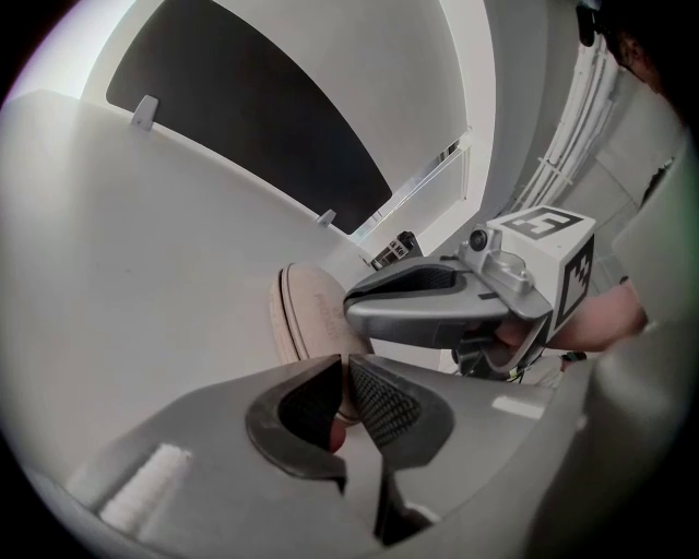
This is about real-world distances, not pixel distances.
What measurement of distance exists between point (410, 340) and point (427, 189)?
49.04 inches

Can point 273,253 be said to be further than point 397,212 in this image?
No

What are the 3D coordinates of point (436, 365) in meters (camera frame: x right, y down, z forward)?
(0.309, 0.310, 0.499)

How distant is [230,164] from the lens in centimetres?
27.0

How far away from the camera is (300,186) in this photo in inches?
15.59

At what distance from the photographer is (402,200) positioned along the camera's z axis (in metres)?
1.008

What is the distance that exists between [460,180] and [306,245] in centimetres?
147.8

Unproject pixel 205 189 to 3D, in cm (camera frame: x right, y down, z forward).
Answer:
(-21.4, -13.3, 18.4)

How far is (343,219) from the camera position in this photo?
1.866ft

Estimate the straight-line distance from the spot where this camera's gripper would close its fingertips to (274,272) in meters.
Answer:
0.155

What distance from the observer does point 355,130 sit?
0.494 meters

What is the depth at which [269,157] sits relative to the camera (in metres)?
0.300

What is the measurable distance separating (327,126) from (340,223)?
12.56 inches

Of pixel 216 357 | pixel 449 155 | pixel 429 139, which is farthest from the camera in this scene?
pixel 449 155

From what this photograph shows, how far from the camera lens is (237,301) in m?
0.137

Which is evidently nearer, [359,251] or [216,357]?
[216,357]

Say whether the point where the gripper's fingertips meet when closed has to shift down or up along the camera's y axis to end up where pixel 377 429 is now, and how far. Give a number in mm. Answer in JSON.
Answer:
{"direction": "down", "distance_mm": 36}

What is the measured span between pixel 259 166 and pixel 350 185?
259 mm

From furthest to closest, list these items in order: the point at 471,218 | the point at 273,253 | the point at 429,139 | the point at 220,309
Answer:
the point at 471,218 → the point at 429,139 → the point at 273,253 → the point at 220,309

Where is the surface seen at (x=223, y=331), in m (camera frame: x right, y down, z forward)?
(-0.100, 0.043, 0.110)

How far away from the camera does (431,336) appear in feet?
0.295

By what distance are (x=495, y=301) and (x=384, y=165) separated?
32.57 inches

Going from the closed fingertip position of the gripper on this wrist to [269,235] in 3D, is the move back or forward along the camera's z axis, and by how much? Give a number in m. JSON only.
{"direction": "forward", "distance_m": 0.139}

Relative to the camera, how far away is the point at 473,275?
113 millimetres

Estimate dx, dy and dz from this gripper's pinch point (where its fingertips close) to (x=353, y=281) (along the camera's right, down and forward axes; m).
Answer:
(0.004, -0.044, 0.301)

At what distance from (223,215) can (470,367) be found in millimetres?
333

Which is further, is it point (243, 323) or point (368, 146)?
point (368, 146)
